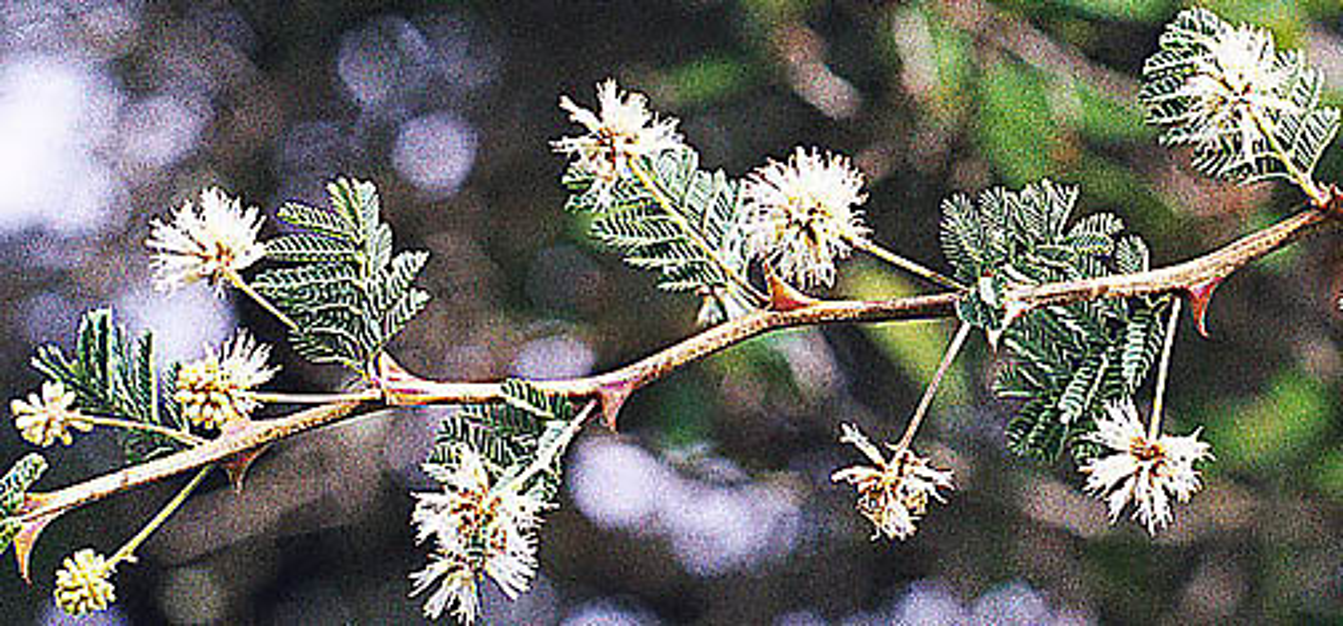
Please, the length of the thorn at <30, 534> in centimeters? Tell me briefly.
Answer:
Around 1.0 centimetres long.
